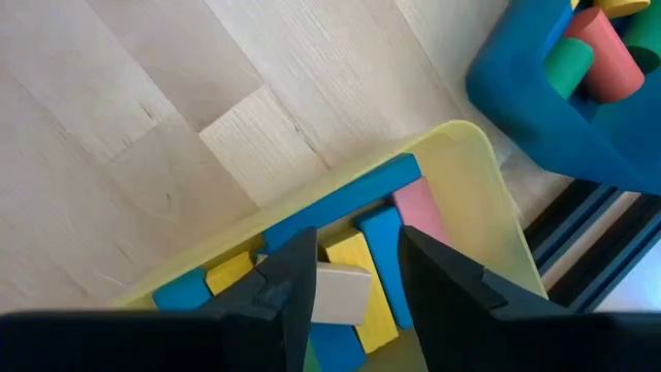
> Along the viewing direction, how far away is the pale block at (341,295) (metres)? A rough figure will do. Use a full sentence.
From where the picture was taken, the pale block at (341,295) is about 0.18 m away.
> Along the viewing direction, how far away is the yellow tray at (453,140) (metres)? A rough figure will do. Use a full sentence.
From where the picture was taken, the yellow tray at (453,140) is about 0.16 m away.
> Along the viewing direction, how far away is pixel (329,230) (metres)? A rough figure will do. Use a full sentence.
From where the picture was taken, pixel (329,230) is about 0.19 m away.
